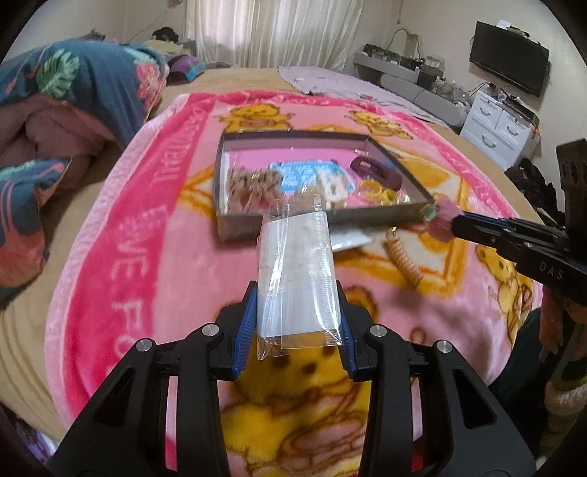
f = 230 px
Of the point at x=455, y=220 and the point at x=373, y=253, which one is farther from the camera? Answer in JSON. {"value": "point at x=373, y=253"}
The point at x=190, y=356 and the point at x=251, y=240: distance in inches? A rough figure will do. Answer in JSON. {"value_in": 8}
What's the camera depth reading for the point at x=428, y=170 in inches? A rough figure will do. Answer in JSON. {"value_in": 18}
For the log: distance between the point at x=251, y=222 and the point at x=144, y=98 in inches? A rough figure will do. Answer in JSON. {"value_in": 17}
